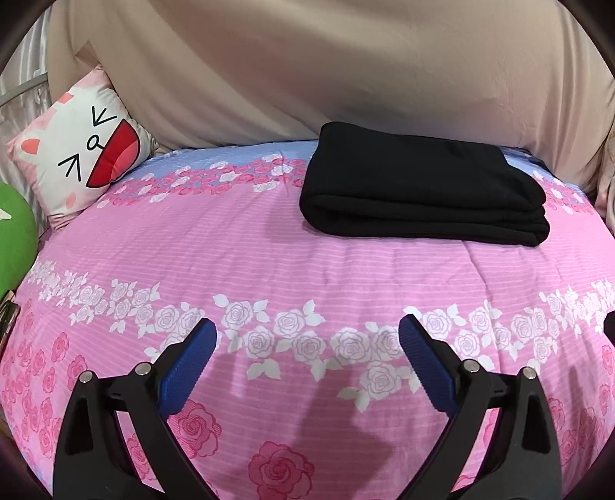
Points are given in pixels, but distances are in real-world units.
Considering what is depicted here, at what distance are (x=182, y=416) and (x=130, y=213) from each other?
1.111 ft

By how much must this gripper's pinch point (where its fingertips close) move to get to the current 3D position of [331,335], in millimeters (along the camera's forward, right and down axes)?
(16, 17, 21)

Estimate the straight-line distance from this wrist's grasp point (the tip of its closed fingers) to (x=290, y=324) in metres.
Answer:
0.030

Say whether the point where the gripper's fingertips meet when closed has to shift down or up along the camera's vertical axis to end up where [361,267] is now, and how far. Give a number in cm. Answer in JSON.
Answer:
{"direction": "up", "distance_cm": 2.1}

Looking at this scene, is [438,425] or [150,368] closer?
[150,368]

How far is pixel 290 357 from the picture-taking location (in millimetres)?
137

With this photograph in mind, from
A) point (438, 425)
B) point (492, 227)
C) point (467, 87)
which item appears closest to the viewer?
point (438, 425)

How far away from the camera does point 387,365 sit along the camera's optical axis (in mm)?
126

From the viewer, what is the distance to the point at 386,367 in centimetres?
12.5

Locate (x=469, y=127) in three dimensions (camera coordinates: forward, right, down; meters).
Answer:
(0.325, 0.311, -0.233)

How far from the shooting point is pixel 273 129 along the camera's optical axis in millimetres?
425

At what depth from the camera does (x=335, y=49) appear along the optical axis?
0.808 ft

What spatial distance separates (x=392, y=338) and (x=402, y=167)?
0.164 meters

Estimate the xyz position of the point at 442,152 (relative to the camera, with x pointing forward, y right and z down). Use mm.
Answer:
(254, 180, -128)

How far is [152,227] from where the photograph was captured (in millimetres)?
268

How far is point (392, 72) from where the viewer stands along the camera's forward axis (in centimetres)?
26.3

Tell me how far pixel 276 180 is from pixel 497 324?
1.023 ft

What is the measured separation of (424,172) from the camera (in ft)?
0.682

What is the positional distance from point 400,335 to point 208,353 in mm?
99

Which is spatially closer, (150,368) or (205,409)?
(150,368)

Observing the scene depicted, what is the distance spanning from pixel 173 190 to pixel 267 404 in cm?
36.2

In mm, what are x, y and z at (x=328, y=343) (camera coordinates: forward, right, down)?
(142, 15, 59)

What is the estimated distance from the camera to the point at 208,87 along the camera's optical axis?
34.7cm

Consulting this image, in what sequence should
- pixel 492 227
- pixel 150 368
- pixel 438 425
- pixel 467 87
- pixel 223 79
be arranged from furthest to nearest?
1. pixel 223 79
2. pixel 467 87
3. pixel 492 227
4. pixel 438 425
5. pixel 150 368

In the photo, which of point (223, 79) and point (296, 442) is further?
point (223, 79)

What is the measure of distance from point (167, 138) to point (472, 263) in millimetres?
650

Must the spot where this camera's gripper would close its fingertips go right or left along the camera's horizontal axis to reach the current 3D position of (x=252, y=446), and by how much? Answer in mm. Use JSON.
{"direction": "left", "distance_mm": 29}
